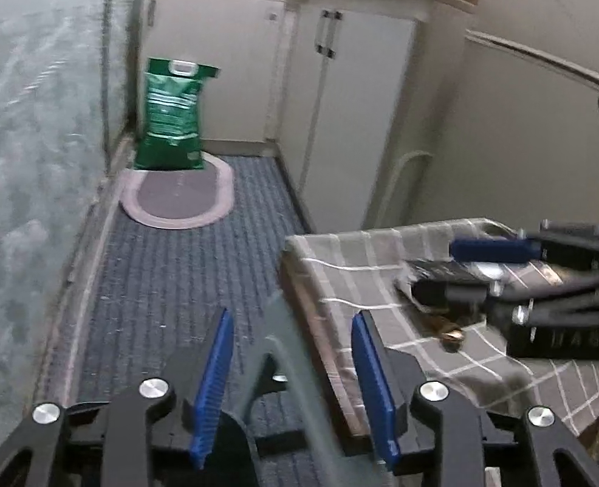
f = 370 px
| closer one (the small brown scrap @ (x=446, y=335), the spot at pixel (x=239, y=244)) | small brown scrap @ (x=446, y=335) |
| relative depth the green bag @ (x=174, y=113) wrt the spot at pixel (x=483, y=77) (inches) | 30.5 |
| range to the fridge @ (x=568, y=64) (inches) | 12.7 |
